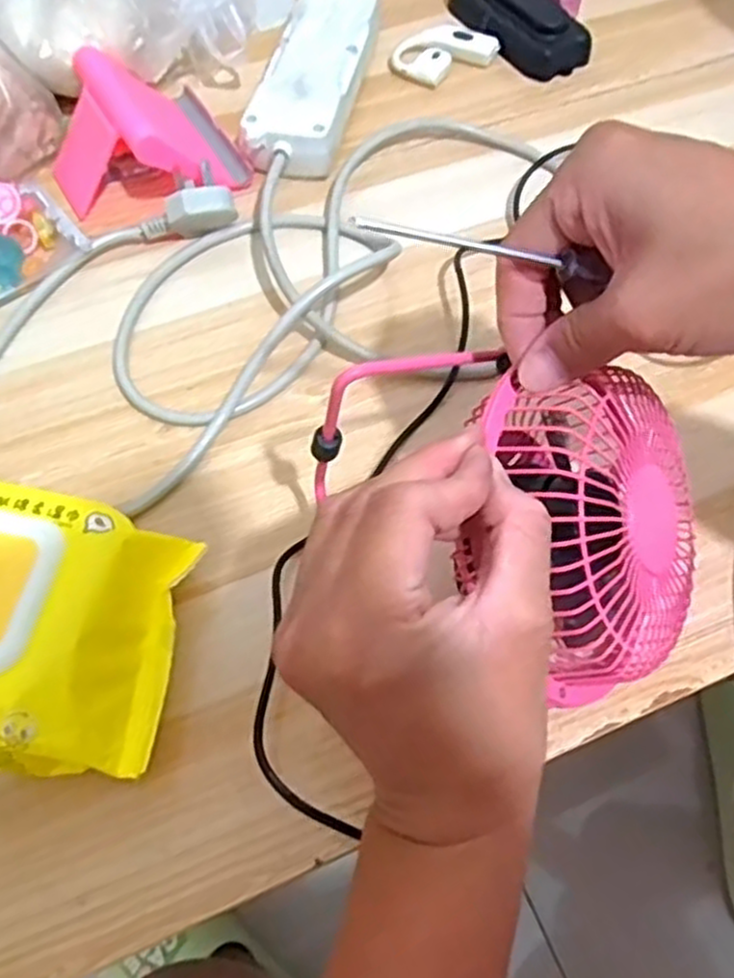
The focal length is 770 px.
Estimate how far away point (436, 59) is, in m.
0.507
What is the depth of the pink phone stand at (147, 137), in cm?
44.5
